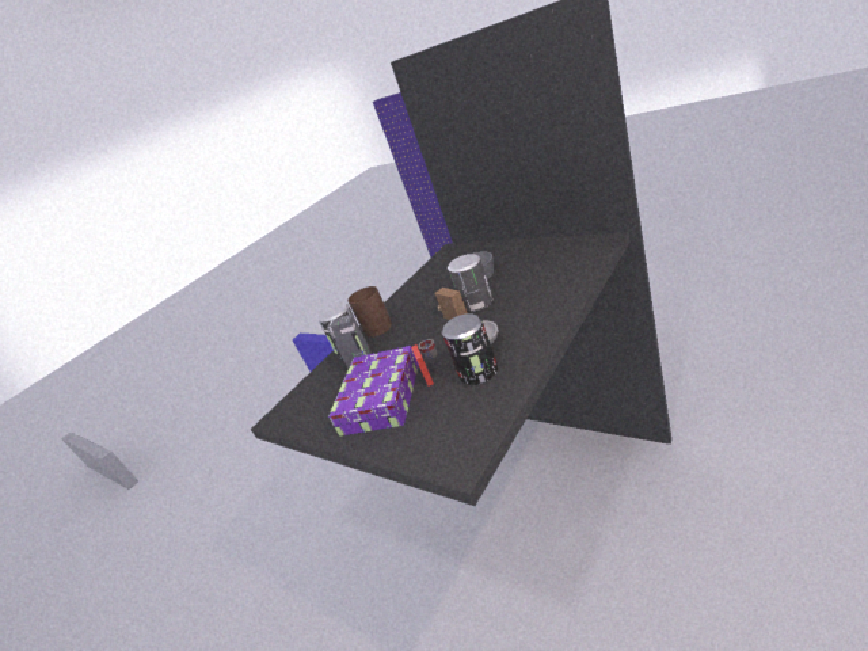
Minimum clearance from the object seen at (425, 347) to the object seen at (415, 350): 0.039 meters
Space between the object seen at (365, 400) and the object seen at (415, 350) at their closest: 0.014 meters
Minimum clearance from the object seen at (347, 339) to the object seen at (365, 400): 0.032 meters
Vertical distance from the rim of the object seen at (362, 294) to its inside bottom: 0.090 meters
